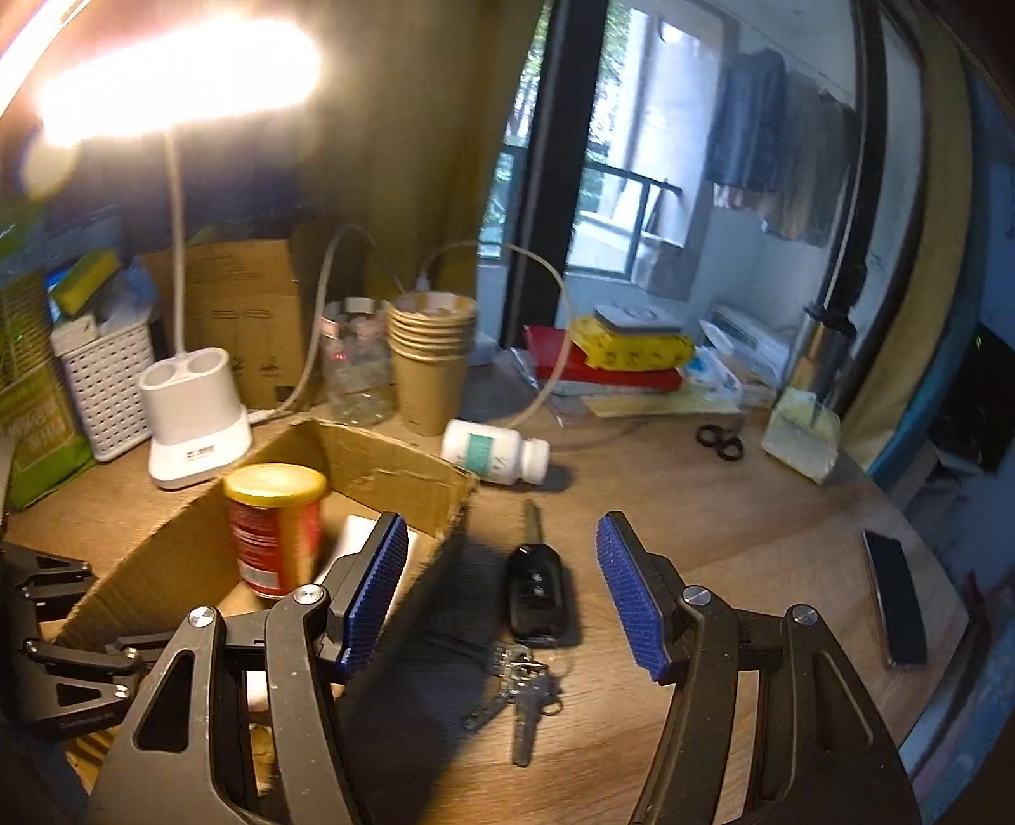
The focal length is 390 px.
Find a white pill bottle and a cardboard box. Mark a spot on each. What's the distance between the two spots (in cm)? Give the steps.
White pill bottle: pixel (495, 454), depth ≈ 28.1 cm
Cardboard box: pixel (248, 304), depth ≈ 27.8 cm
Offset in the image plane ≈ 24.7 cm
Depth offset = 28.1 − 27.8 = 0.3 cm
Straight-line distance = √(offset in the image plane² + depth offset²) = √(24.7² + 0.3²) = 24.7 cm
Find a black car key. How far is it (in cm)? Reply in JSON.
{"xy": [537, 594], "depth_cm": 20.6}
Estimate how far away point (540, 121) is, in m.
0.43
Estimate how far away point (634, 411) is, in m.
0.41
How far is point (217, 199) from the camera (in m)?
0.28
